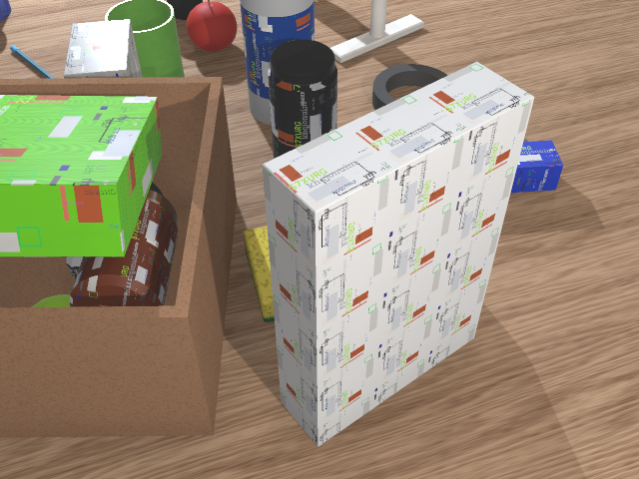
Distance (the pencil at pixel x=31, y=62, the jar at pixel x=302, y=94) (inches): 18.5
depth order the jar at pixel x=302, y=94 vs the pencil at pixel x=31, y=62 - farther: pencil
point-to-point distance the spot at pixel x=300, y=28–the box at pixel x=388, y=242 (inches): 17.3
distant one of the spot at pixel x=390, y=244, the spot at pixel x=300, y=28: spot at pixel x=300, y=28
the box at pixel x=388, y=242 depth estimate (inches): 19.9
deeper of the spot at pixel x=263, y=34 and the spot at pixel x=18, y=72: spot at pixel x=18, y=72
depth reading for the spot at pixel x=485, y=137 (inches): 19.8
